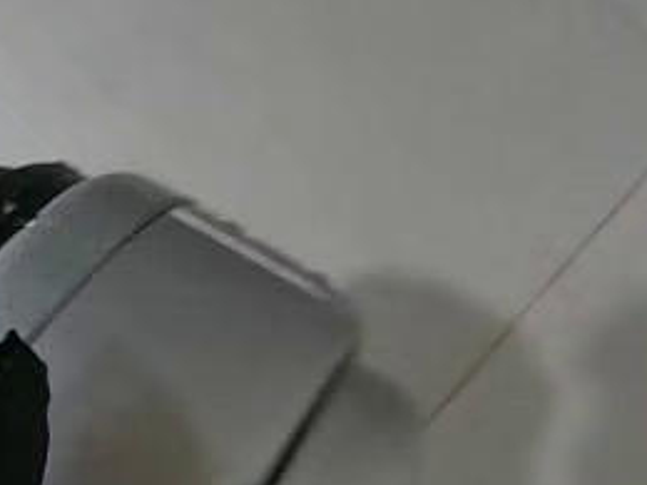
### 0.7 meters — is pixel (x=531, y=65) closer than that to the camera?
yes

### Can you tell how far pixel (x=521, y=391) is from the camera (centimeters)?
36.8 centimeters, roughly.

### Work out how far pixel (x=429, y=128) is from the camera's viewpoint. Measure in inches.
15.2 inches from the camera.

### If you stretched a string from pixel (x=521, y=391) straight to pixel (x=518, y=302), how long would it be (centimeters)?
That's roughly 3.3 centimeters.

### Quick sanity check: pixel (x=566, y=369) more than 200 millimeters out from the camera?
yes

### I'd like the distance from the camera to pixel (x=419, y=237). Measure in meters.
It's 0.377 meters away.

